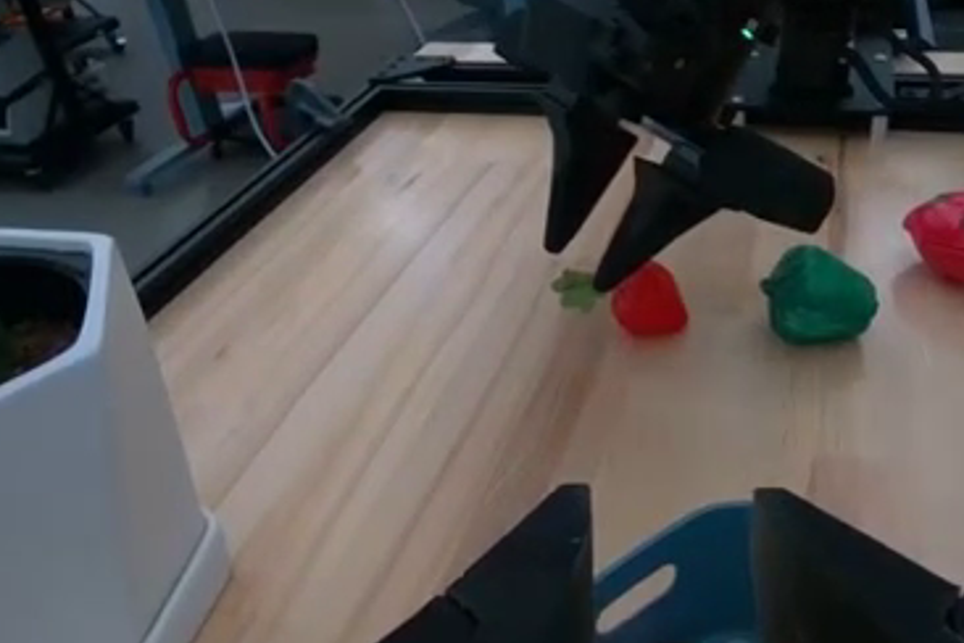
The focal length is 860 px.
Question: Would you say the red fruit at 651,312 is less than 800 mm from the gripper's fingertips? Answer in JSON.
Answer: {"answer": true}

